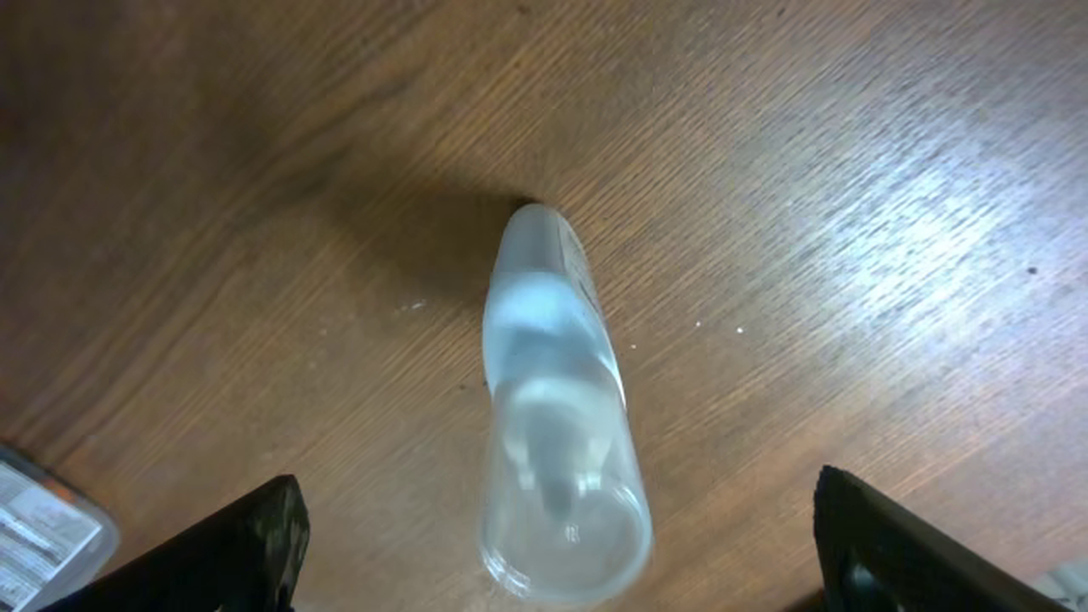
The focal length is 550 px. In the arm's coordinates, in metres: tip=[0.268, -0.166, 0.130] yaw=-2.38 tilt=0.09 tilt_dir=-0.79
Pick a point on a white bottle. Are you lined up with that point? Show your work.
White bottle: at (561, 512)
Going straight down, the gripper lands at: (539, 438)
Offset right in the image ~ 0.005 m
Offset up in the image ~ -0.013 m
Image right, in the arm's axes = (cos(yaw), sin(yaw)) = (cos(-2.38), sin(-2.38)) = (-0.724, -0.690)
Image up, in the arm's axes = (-sin(yaw), cos(yaw)) = (0.690, -0.724)
Move = offset right * image right + offset up * image up = 0.005 * (-0.724, -0.690) + (-0.013) * (0.690, -0.724) = (-0.013, 0.006) m
Goal = tip + move = (0.268, -0.166) + (-0.013, 0.006) = (0.255, -0.160) m
Distance to move = sqrt((-0.013)**2 + 0.006**2) = 0.014 m
Lined up (within 0.02 m)? 0.014 < 0.02, so yes
